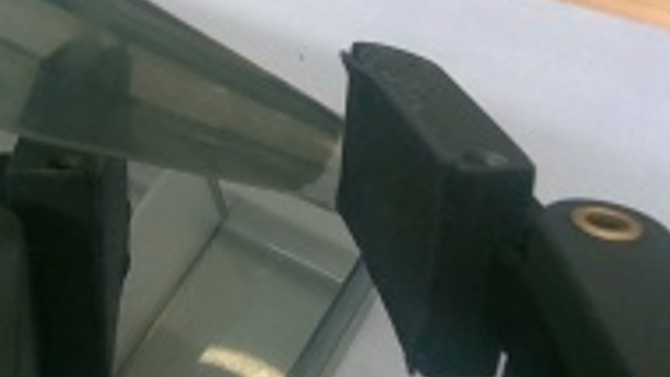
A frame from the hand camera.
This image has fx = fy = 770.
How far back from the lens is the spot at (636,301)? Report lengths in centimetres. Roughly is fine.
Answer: 7 centimetres
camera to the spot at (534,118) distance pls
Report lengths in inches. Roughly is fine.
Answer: 9 inches
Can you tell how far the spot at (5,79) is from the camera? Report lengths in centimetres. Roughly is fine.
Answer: 7 centimetres
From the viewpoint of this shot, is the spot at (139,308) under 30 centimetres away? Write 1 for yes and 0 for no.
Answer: 1
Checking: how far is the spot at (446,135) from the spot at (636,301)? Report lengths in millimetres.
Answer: 26 millimetres
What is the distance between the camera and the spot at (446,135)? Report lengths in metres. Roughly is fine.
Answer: 0.09 metres
